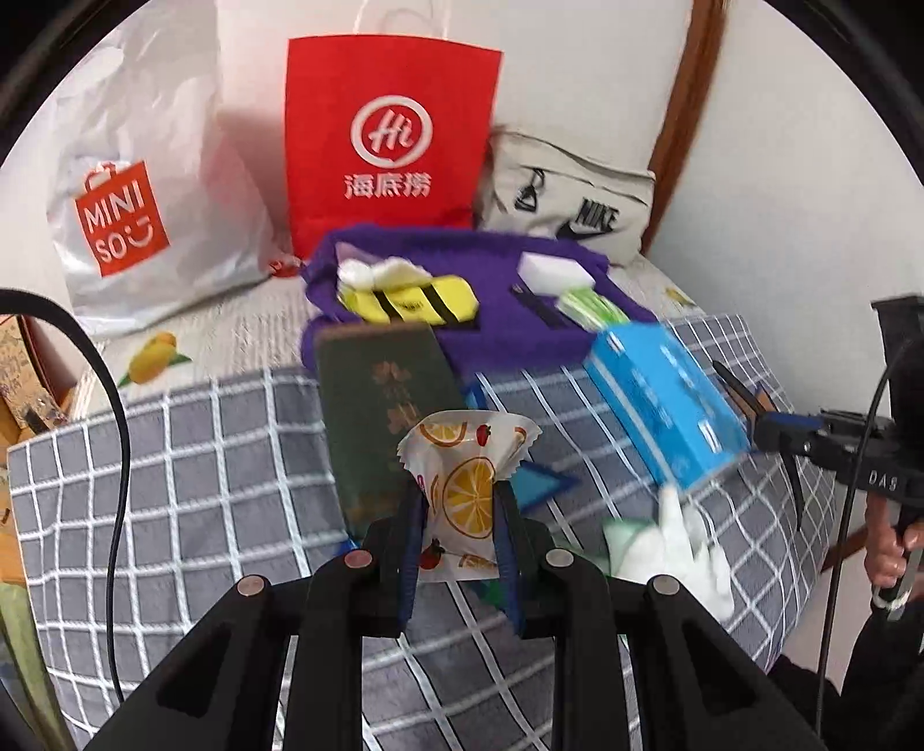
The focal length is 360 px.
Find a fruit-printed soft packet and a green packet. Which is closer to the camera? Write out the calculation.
Fruit-printed soft packet: at (457, 452), depth ≈ 12.1 cm
Green packet: at (592, 311), depth ≈ 34.0 cm
Comparison: 12.1 < 34.0
Answer: fruit-printed soft packet
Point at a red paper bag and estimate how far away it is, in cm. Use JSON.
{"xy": [386, 118], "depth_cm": 27.4}
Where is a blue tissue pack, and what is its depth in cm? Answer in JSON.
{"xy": [678, 420], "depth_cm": 22.9}
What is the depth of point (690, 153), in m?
0.502
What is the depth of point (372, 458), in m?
0.163
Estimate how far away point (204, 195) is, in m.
0.203
